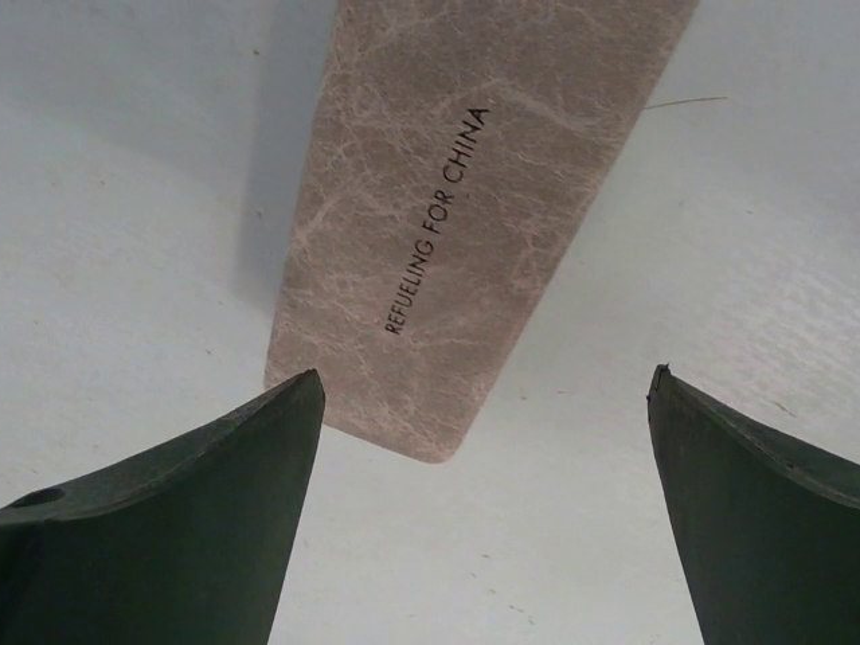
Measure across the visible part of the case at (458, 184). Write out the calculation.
Physical size: about 6.4 cm
Edge pixels: (316, 110), (569, 242)
Apparent size = sqrt((569 - 316)^2 + (242 - 110)^2) = 285 px
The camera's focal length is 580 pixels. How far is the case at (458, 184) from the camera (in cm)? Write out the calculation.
Distance = focal length * physical size / apparent size = 580 * 6.4 / 285 = 13.0 cm
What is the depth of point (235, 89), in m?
0.16
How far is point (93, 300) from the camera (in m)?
0.22
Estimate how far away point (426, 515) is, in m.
0.26
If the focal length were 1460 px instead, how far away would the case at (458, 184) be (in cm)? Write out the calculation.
Distance = focal length * physical size / apparent size = 1460 * 6.4 / 285 = 32.8 cm
